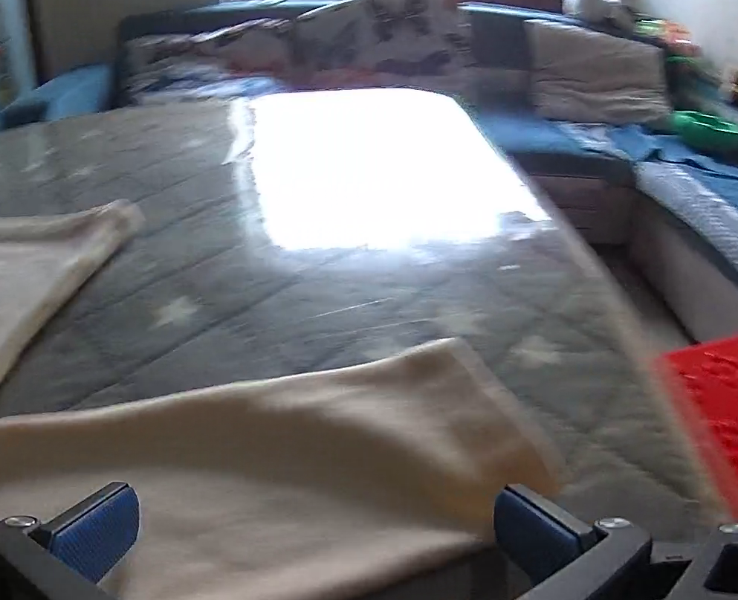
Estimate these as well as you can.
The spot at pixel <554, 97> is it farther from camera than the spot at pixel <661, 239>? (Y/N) Y
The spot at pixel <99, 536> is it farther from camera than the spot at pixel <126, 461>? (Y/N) N
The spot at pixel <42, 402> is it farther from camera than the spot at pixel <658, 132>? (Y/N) N
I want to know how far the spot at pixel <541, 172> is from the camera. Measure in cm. 151 centimetres
